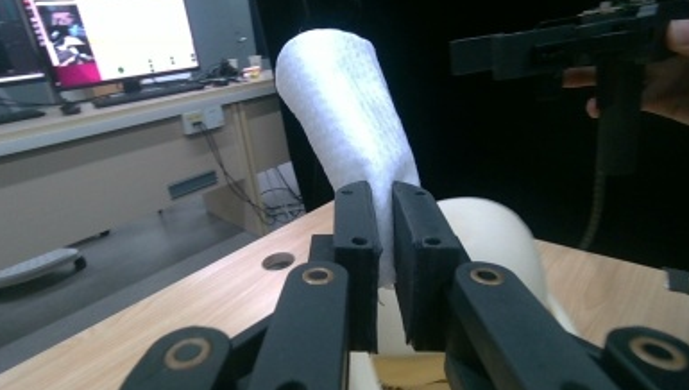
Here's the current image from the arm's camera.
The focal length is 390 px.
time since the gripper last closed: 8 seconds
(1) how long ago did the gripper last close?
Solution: 8 seconds ago
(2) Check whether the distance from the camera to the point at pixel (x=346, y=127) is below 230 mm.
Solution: Yes
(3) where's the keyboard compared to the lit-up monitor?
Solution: the keyboard is on the desk just below the monitor.
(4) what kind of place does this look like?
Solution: an office or lab room
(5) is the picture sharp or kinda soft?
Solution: it's a bit soft and grainy, with little fine detail.
